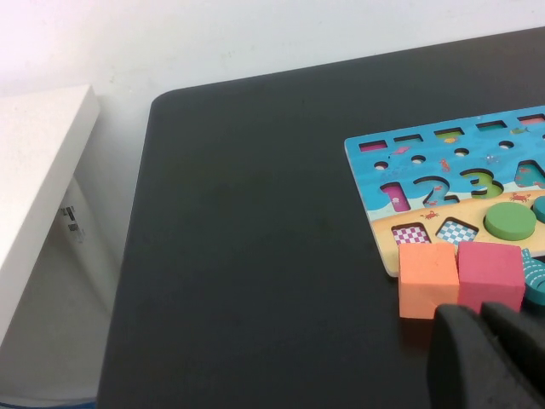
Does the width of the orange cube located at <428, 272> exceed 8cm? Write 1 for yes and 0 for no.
0
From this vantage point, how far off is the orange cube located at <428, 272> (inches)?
about 12.6in
